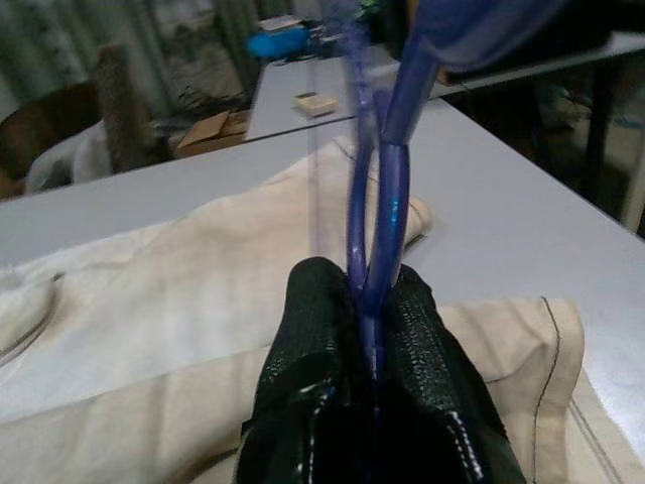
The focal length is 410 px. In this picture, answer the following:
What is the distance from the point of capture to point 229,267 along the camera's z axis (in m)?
0.309

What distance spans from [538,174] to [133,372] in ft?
1.246

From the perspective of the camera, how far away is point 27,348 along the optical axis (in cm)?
30.8

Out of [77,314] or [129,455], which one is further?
[77,314]

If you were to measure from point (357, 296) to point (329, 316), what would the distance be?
0.034ft

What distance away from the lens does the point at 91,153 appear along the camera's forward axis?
126.0 centimetres

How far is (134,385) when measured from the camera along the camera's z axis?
198mm

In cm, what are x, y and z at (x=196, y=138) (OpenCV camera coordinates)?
(-40.1, -32.3, 128.9)

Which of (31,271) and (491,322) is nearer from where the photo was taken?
(491,322)

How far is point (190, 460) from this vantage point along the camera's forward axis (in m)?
0.180

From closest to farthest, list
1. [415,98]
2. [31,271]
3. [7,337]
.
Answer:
[415,98] → [7,337] → [31,271]

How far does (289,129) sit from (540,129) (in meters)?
0.528

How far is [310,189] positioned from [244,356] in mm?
240

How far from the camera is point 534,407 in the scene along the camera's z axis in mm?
186

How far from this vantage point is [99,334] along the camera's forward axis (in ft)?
0.913

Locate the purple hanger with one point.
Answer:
(381,192)

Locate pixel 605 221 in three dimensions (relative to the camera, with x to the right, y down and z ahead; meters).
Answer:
(0.219, -0.015, 0.313)

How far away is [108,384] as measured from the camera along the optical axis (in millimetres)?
244
